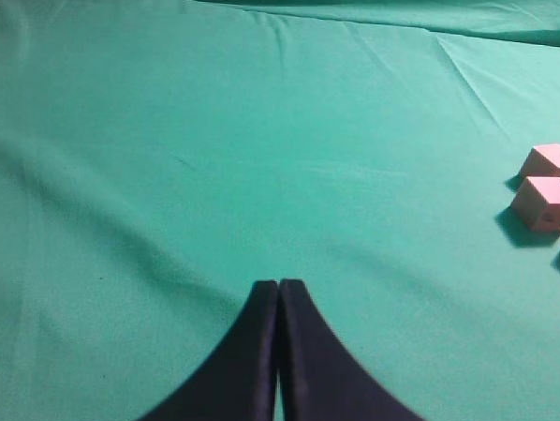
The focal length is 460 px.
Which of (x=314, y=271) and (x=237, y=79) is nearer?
(x=314, y=271)

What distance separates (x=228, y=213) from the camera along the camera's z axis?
24.0 cm

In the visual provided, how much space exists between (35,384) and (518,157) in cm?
29.2

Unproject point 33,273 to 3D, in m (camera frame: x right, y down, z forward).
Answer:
(-0.108, 0.027, 0.204)

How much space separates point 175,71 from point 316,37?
0.139 metres

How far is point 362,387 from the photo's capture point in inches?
2.91

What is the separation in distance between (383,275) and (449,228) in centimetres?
5.3

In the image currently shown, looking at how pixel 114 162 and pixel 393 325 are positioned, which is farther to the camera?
pixel 114 162

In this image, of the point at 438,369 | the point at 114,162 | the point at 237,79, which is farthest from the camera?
the point at 237,79

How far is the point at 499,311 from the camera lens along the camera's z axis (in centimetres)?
21.2

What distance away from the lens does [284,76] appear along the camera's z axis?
351 mm

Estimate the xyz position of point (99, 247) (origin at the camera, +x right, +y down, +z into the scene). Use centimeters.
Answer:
(-8.5, 1.7, 21.7)

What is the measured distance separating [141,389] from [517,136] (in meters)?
0.283

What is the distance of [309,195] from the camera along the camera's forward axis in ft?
0.839

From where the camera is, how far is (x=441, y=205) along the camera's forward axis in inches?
10.21

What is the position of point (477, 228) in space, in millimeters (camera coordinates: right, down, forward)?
(105, 9, 249)

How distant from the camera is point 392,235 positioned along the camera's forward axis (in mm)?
239

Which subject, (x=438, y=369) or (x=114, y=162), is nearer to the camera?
(x=438, y=369)

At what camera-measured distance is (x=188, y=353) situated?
184 millimetres

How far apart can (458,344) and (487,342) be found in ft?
0.043

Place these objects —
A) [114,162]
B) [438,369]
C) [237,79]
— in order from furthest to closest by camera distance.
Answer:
[237,79]
[114,162]
[438,369]

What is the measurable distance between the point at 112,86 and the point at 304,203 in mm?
167

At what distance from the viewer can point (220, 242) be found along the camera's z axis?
0.739ft
